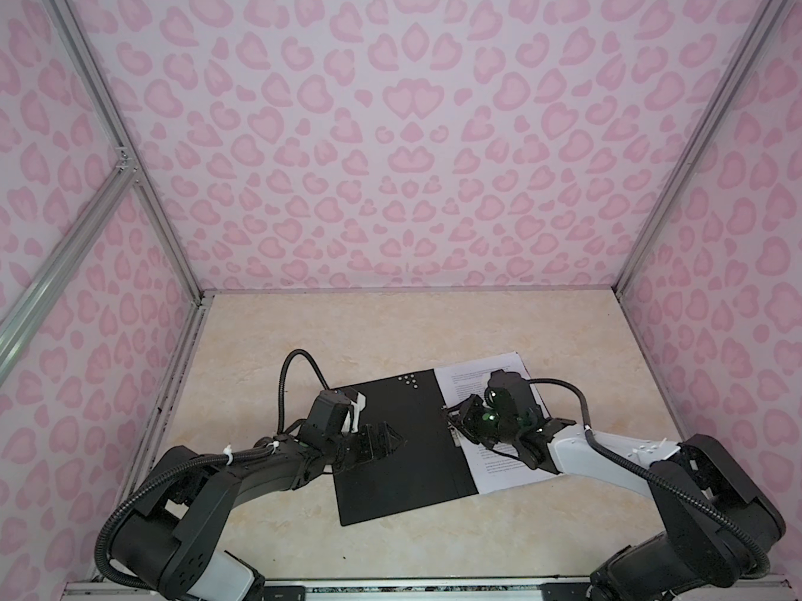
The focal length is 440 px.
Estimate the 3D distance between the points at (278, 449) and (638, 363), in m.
0.889
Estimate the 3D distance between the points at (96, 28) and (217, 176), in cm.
31.5
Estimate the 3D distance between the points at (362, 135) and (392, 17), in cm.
22.1
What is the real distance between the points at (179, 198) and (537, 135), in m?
0.818
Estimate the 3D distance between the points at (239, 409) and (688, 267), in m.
1.070
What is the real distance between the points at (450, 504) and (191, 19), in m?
1.007
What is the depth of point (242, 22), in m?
0.791
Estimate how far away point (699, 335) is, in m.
0.985
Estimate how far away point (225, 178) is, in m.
1.004
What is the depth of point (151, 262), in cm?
106.5
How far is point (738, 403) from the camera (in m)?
0.883
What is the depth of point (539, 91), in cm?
88.0
